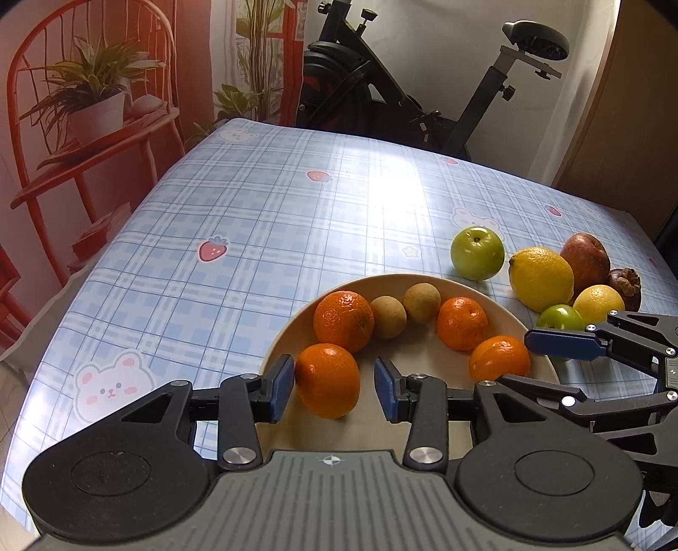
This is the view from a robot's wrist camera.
<question>Which is farther from the spot the photo was taken from, the spot at pixel (413, 240) or the spot at pixel (185, 335)?
Options: the spot at pixel (185, 335) | the spot at pixel (413, 240)</question>
<answer>the spot at pixel (413, 240)</answer>
<question>Which is farther from the spot the photo was taken from, the spot at pixel (550, 101) or the spot at pixel (303, 301)?
Options: the spot at pixel (303, 301) | the spot at pixel (550, 101)</question>
<answer>the spot at pixel (550, 101)</answer>
<question>Which is farther from the spot the photo was taken from, the spot at pixel (294, 298) or the spot at pixel (160, 460)?
Options: the spot at pixel (160, 460) | the spot at pixel (294, 298)</question>
<answer>the spot at pixel (294, 298)</answer>
<question>Please report the distance between the lens and the spot at pixel (432, 286).
Options: 8.3 inches | 5.3 inches</question>
<answer>8.3 inches</answer>
<question>Compute the norm of the vector from the spot at pixel (185, 335) to the spot at pixel (432, 286).
Options: 6.8 inches | 2.6 inches | 4.2 inches</question>
<answer>6.8 inches</answer>
<question>Can you measure the spot at pixel (294, 298) to the spot at pixel (160, 460)?
Options: 7.1 inches | 4.2 inches | 12.2 inches | 20.8 inches</question>
<answer>7.1 inches</answer>
